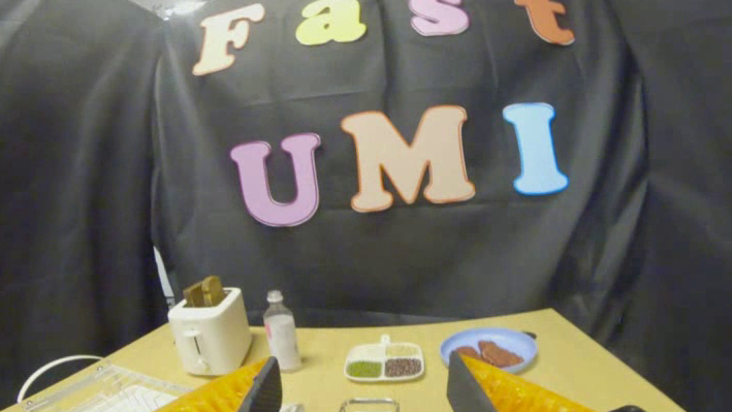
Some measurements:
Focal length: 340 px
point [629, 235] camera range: 76.8 centimeters
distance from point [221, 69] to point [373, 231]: 86.7 centimeters
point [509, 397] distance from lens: 9.3 centimeters
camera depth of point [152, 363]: 60.5 centimeters
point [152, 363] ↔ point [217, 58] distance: 117.0 centimeters
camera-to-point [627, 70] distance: 78.6 centimeters
